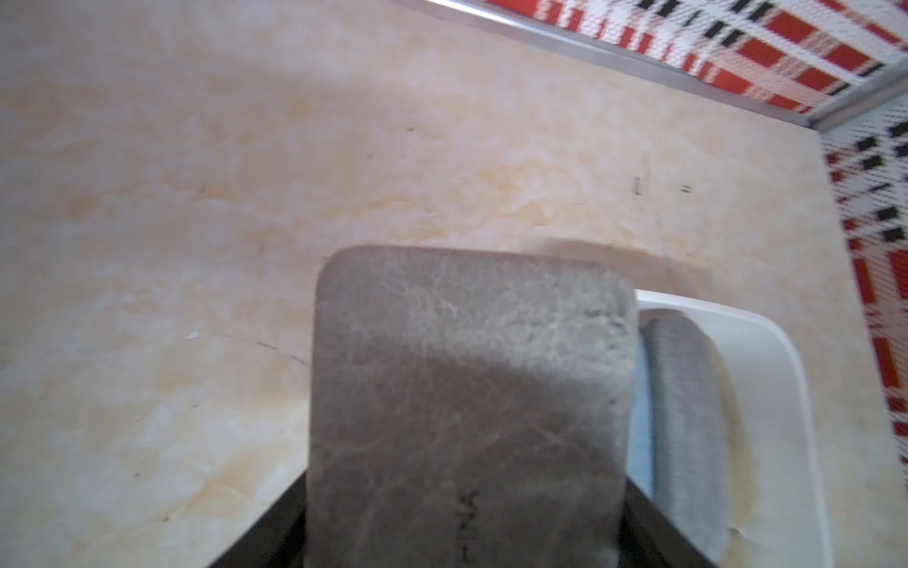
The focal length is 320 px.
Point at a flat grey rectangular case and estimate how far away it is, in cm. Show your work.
Location: (467, 394)
Opposite edges: (311, 405), (629, 418)
Apparent size = sqrt((629 - 311)**2 + (418 - 405)**2) = 318 px
True size ~ 6.1 cm
Depth = focal length * true size / apparent size = 320 * 6.1 / 318 = 6.1 cm
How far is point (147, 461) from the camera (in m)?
0.20
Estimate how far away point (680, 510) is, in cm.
21.9
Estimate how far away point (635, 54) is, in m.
0.42
